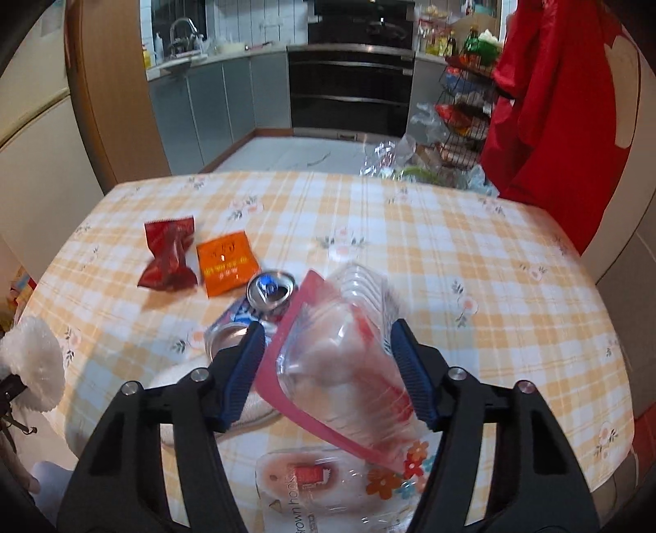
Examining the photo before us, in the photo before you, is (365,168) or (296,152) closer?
(365,168)

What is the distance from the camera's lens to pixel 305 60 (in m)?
1.372

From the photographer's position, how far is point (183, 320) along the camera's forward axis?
25.8 cm

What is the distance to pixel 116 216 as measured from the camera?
1.351 feet

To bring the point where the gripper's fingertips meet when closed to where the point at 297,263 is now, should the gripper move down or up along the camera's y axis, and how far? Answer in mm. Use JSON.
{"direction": "up", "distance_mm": 36}

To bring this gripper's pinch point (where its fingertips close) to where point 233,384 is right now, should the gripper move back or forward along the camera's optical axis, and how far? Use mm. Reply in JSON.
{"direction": "back", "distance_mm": 57}

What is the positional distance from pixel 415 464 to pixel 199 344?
0.248 meters

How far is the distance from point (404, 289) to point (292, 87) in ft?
6.212

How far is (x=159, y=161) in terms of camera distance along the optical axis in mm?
915

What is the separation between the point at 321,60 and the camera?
135.8cm

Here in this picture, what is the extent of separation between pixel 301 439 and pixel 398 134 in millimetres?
1974

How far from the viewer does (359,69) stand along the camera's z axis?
4.504ft

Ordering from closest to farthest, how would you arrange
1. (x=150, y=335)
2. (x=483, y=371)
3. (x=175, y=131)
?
(x=483, y=371)
(x=150, y=335)
(x=175, y=131)

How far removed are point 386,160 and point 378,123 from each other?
731 mm

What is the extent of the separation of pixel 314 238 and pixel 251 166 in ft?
4.690

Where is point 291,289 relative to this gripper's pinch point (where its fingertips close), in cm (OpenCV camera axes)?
(-3.9, -0.9, 12.6)

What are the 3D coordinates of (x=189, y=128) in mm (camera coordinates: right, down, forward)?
(-795, -764, 1130)

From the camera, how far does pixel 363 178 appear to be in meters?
0.467

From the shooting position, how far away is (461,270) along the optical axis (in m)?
0.313

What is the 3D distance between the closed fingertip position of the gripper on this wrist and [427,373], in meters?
0.062

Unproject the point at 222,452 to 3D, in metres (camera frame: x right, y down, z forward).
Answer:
(-0.096, 0.172, 0.166)

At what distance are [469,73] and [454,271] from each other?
3.796 feet

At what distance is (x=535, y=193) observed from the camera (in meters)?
0.427

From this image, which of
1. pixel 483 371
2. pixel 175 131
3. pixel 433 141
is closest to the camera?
pixel 483 371

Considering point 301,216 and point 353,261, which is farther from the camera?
point 301,216

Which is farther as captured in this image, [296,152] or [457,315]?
[296,152]

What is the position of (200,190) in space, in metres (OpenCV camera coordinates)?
(-0.261, -0.148, 0.452)
